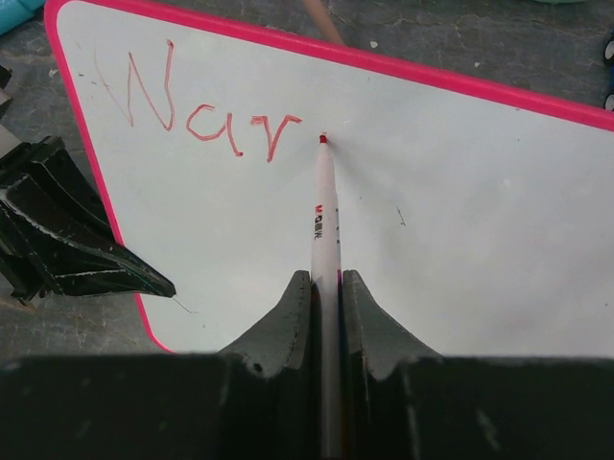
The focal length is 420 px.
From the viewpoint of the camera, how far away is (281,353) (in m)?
0.077

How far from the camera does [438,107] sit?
16.0 cm

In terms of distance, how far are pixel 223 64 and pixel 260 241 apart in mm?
102

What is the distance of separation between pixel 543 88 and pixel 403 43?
0.136 metres

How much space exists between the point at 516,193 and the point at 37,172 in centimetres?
27.9

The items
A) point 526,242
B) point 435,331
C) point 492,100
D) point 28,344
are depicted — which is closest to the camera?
point 492,100

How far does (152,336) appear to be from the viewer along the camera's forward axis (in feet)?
1.238

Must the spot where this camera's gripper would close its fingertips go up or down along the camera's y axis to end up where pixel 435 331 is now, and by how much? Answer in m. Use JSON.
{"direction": "down", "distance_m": 0.042}

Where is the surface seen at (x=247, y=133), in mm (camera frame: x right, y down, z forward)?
(-28, -46, 200)

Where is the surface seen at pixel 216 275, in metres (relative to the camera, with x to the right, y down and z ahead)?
(-0.061, 0.031, 0.284)

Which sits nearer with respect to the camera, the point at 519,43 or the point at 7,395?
the point at 7,395

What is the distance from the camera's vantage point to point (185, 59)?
18.7 cm

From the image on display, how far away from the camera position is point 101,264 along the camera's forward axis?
300 millimetres

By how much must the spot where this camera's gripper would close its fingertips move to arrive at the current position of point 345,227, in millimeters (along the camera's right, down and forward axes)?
(12, -19, 67)

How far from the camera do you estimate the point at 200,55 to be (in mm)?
183

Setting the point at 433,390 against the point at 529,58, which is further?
the point at 529,58

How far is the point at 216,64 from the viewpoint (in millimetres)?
183

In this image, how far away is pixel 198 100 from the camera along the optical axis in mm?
198

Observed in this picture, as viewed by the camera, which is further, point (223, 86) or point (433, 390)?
point (223, 86)

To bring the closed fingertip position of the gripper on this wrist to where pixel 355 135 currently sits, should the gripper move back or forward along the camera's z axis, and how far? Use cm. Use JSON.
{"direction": "forward", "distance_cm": 3.2}

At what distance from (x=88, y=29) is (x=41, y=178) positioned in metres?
0.122

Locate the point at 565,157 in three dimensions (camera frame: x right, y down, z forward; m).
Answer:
(0.101, -0.028, 0.154)

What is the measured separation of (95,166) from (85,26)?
86 millimetres

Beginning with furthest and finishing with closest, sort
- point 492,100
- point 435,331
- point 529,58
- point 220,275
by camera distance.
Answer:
1. point 529,58
2. point 220,275
3. point 435,331
4. point 492,100

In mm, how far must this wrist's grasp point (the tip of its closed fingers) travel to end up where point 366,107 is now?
74

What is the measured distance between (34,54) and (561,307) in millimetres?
523

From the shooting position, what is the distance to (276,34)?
0.167 m
